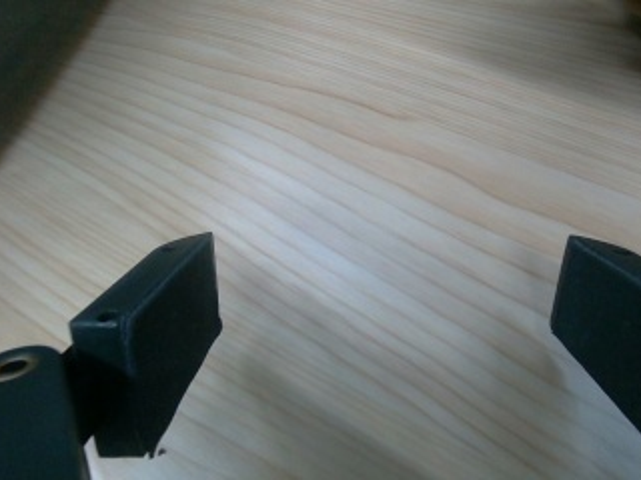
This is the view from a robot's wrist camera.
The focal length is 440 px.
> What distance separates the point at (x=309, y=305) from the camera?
approx. 0.118m
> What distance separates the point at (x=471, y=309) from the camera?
approx. 0.112m
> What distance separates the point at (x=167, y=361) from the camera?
approx. 0.072m
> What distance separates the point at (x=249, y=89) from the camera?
approx. 0.170m
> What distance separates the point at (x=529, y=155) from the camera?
approx. 0.136m
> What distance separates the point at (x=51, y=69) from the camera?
approx. 0.194m
